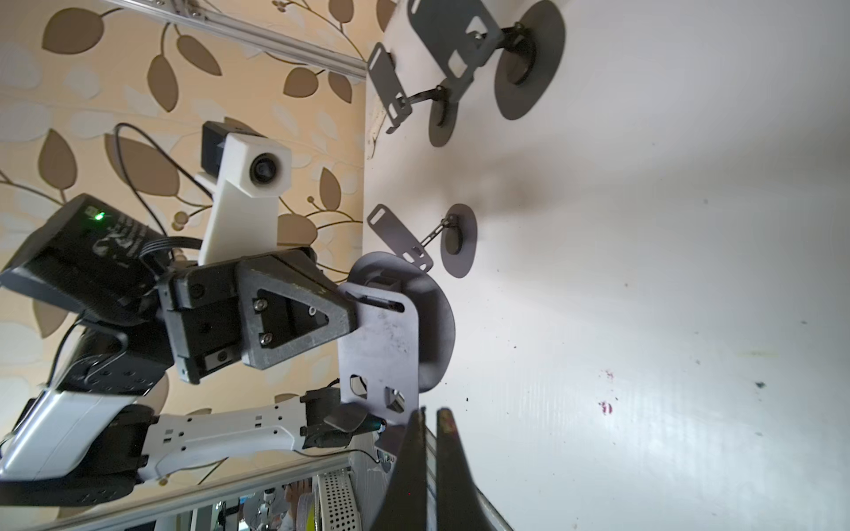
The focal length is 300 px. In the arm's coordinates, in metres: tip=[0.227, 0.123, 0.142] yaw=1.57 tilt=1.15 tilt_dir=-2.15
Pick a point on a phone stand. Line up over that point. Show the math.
Phone stand: at (382, 349)
Where the gripper would land: (671, 368)
Gap right in the image ≈ -0.093 m
Gap up in the image ≈ 0.004 m
Image right, in the arm's axes = (cos(yaw), sin(yaw)) = (cos(1.57), sin(1.57)) = (0.001, 1.000)
Image up, in the arm's axes = (-sin(yaw), cos(yaw)) = (-1.000, 0.001)
Move = gap right · image right + gap up · image up = -0.093 · (0.001, 1.000) + 0.004 · (-1.000, 0.001) = (-0.004, -0.093) m
Goal = tip + move = (0.227, 0.123) + (-0.004, -0.093) = (0.223, 0.030) m
Length of the move = √((-0.004)² + (-0.093)²) = 0.093 m
Lined up before the move (within 0.02 m)? 0.093 ≥ 0.02, so no
